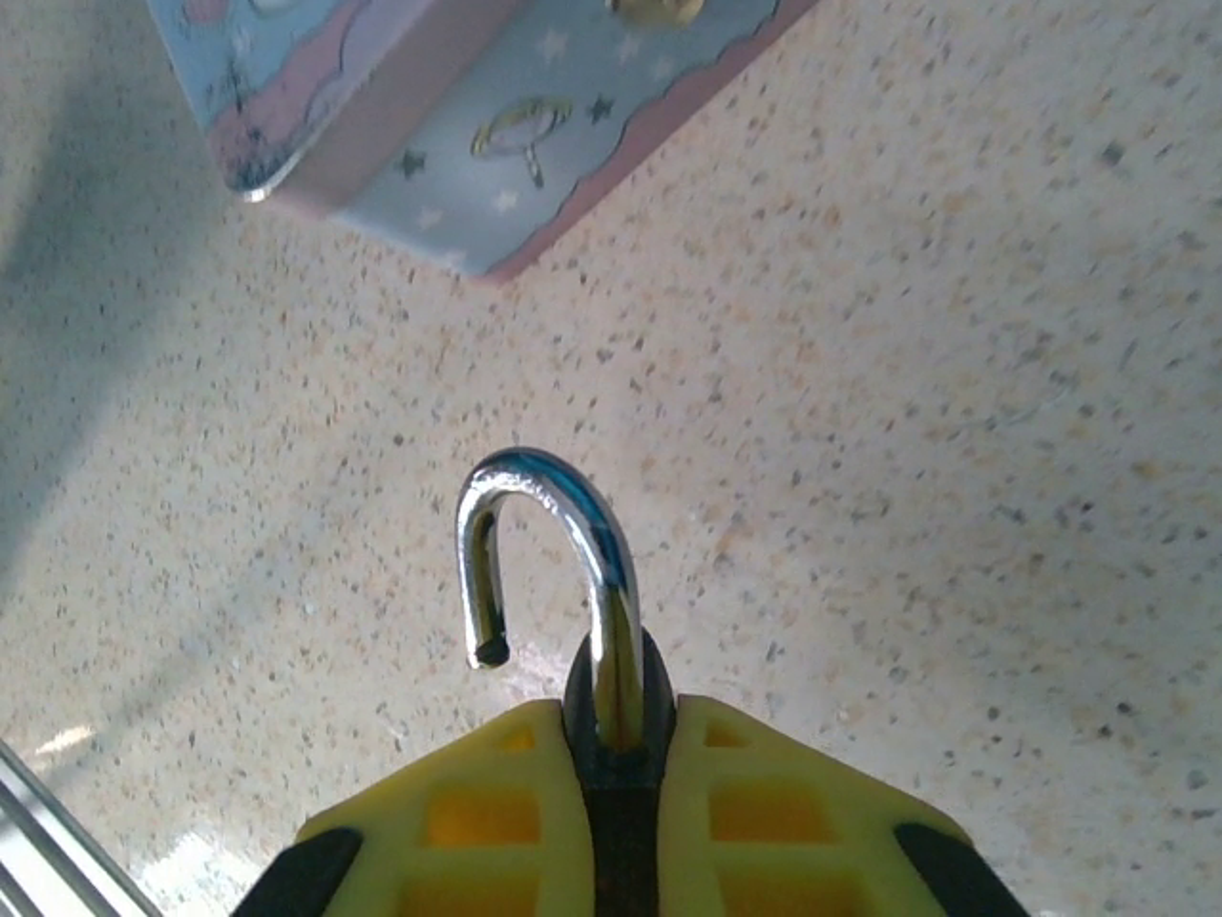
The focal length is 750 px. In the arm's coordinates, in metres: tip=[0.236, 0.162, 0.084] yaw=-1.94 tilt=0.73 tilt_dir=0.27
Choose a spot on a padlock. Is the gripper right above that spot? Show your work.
Padlock: pixel (615, 692)
Where the gripper would land: (791, 659)
Error right in the image ≈ 0.006 m, ignoring height (the point only appears left of the landing spot because of the viewpoint)
Error up in the image ≈ 0.010 m, ignoring height (the point only appears below the landing spot because of the viewpoint)
Image right, in the arm's axes = (cos(yaw), sin(yaw)) = (cos(-1.94), sin(-1.94)) = (-0.361, -0.933)
Image up, in the arm's axes = (-sin(yaw), cos(yaw)) = (0.933, -0.361)
Move = error right · image right + error up · image up = 0.006 · (-0.361, -0.933) + 0.010 · (0.933, -0.361) = (0.007, -0.009) m
Goal = tip + move = (0.236, 0.162) + (0.007, -0.009) = (0.243, 0.153) m
Length of the move = √(0.007² + (-0.009)²) = 0.011 m
Lined up (within 0.02 m)? 0.011 < 0.02, so yes
